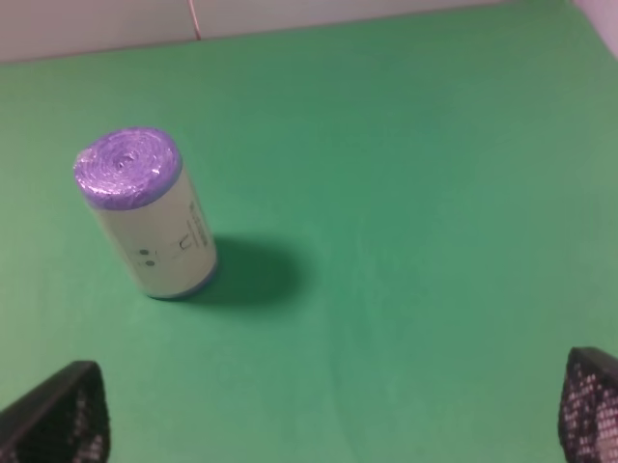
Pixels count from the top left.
> Work out how long the purple-topped canister is.
Best guess, 125 millimetres.
> Does the purple-topped canister stretch wider than 40 millimetres?
Yep
> What distance separates the purple-topped canister from the camera?
Estimated at 349 millimetres.
